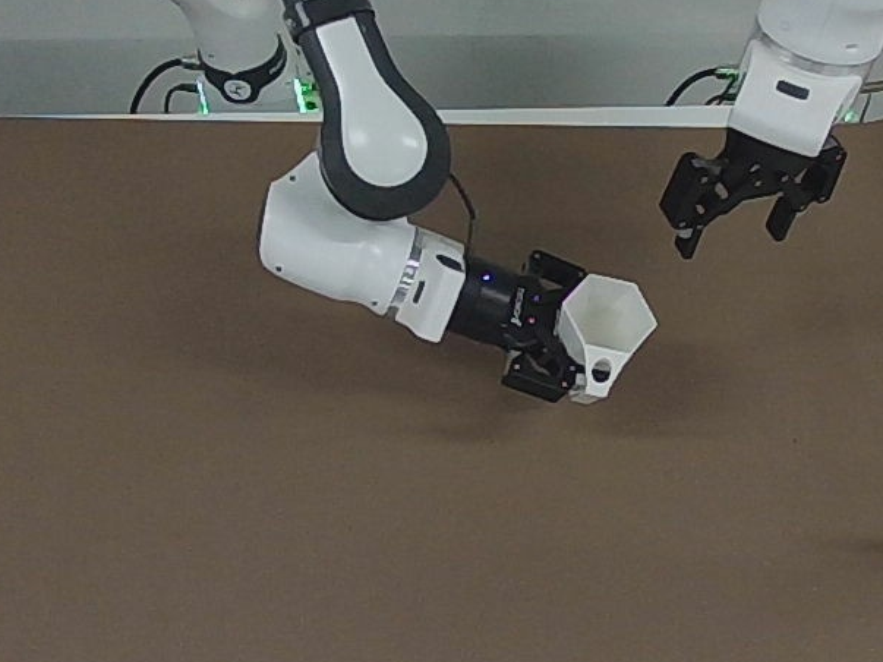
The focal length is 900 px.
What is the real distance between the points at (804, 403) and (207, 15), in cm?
89.0
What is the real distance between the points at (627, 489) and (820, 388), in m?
0.26
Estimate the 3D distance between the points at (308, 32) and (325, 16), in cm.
1.8
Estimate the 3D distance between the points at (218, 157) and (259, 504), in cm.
50.6
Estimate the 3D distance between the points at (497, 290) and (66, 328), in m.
0.56
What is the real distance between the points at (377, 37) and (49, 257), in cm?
63.2
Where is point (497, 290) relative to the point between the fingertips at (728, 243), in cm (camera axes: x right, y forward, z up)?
-20.2, 2.0, -4.1
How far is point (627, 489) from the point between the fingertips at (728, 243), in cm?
29.8
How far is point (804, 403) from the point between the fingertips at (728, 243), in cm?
29.9
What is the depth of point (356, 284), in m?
0.77
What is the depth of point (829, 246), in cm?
112.7
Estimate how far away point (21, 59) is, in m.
1.88
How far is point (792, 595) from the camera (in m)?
0.87
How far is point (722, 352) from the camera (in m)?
1.03
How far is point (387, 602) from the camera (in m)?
0.86
